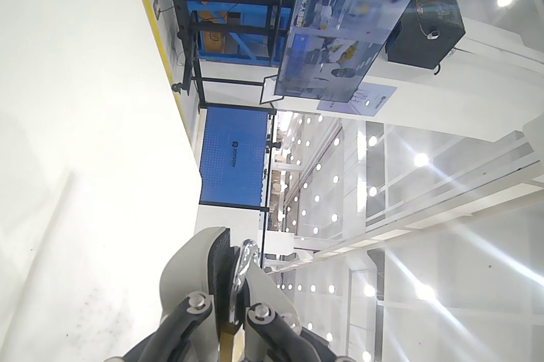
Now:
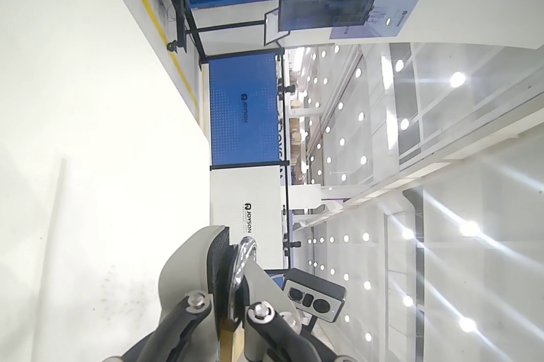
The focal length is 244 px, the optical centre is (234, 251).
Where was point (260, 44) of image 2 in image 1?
[255, 102]
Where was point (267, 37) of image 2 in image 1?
[263, 98]
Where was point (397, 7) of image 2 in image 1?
[378, 92]
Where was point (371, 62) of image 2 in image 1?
[348, 134]
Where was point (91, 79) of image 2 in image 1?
[115, 102]
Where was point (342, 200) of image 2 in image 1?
[313, 251]
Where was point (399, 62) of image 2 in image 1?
[373, 138]
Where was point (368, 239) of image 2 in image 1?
[333, 291]
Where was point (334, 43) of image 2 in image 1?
[320, 113]
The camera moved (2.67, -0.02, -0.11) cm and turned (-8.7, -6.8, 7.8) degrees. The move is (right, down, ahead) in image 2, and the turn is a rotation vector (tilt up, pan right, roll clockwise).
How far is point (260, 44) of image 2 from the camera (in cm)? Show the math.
Same point in image 1: (255, 102)
Lens distortion: too large to triangulate
Estimated depth ~ 285.4 cm
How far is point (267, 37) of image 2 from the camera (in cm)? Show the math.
Same point in image 1: (263, 98)
Lens distortion: too large to triangulate
Estimated depth ~ 236.4 cm
